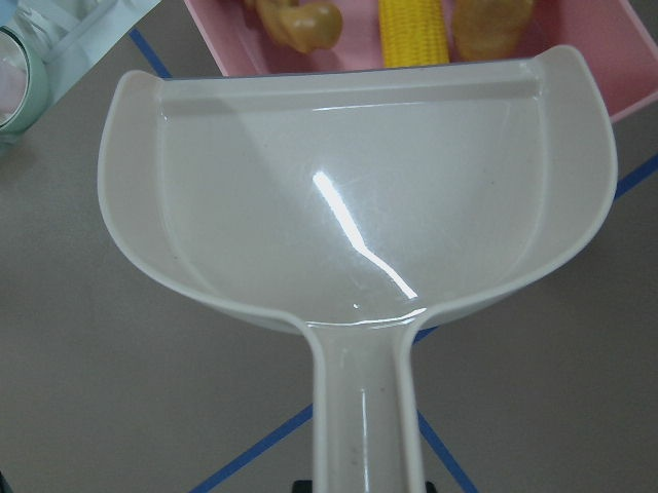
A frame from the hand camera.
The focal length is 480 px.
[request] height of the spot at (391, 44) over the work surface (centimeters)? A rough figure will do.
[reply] around 3cm
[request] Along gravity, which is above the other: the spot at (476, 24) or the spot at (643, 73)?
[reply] the spot at (643, 73)
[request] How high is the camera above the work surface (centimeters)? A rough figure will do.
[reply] around 41cm
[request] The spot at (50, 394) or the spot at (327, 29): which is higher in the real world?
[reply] the spot at (327, 29)
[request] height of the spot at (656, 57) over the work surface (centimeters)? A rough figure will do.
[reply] around 10cm
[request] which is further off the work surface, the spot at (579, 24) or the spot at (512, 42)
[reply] the spot at (579, 24)
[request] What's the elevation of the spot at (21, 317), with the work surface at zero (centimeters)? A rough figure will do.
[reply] around 0cm
